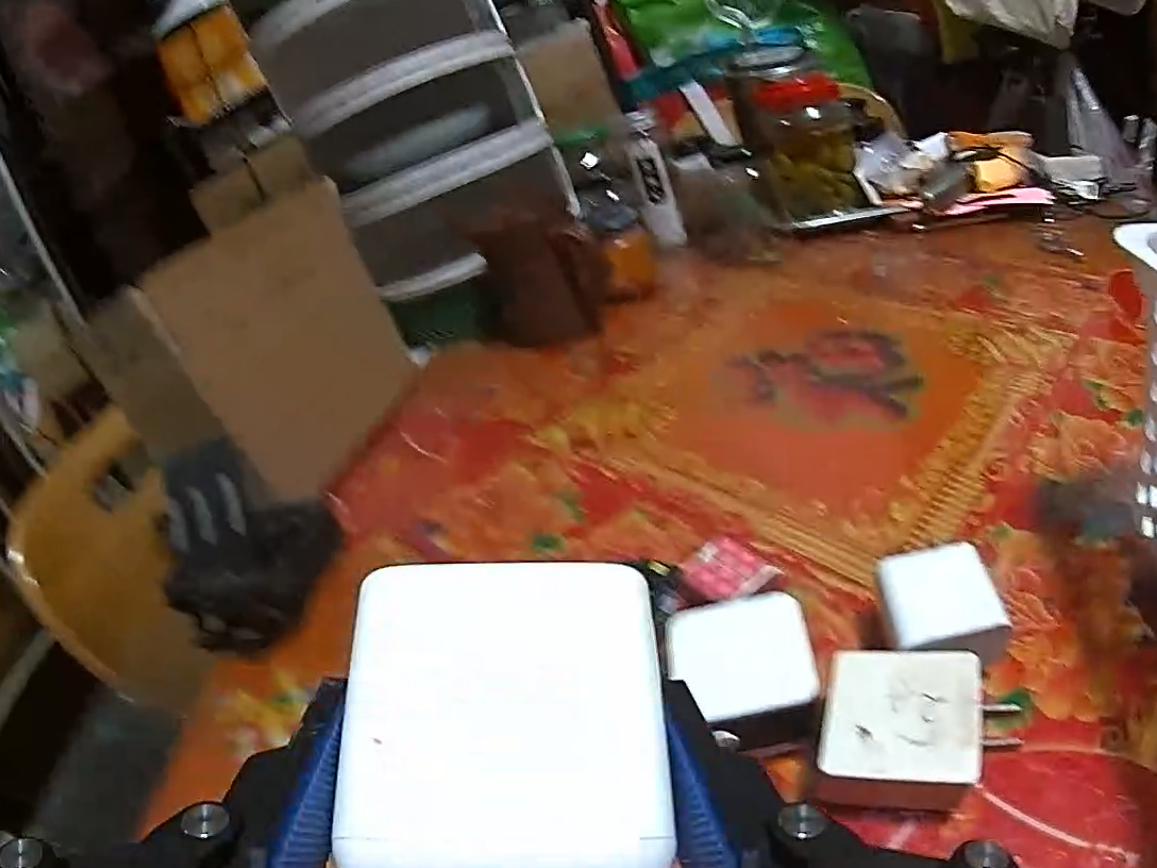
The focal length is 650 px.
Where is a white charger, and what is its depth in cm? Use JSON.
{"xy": [505, 721], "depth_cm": 9.9}
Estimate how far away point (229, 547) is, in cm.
36.9
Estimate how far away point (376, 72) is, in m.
0.504
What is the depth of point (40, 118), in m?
0.737
